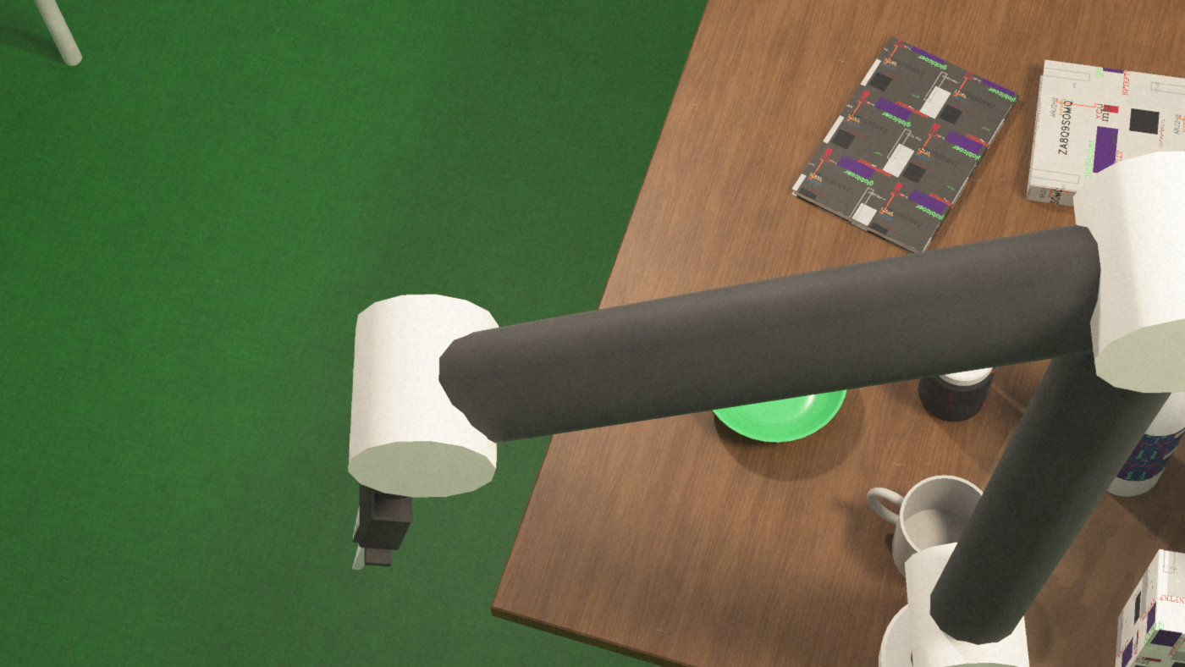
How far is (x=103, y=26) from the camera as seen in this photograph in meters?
3.099

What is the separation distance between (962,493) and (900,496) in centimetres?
6.4

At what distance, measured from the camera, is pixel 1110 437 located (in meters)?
1.291

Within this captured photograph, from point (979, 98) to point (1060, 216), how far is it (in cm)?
16.3

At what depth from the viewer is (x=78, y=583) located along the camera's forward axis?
8.801 feet

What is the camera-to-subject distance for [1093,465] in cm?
133.5

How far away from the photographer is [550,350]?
1.294m

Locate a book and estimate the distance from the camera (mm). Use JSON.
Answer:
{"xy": [906, 146], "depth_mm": 2132}

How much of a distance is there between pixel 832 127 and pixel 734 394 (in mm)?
944

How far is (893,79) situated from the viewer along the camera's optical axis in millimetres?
2171

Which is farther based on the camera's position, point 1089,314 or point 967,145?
point 967,145

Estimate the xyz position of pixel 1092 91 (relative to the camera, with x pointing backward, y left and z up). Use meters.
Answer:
(-2.129, -0.542, 0.262)

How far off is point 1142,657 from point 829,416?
38.8cm

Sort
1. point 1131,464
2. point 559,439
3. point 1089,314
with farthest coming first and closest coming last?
point 559,439
point 1131,464
point 1089,314

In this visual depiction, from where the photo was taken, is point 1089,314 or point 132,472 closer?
point 1089,314

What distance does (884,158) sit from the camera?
83.71 inches

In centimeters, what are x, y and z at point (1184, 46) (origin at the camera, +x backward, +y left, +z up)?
(-218.7, -65.9, 31.9)

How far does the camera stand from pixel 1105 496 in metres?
1.953
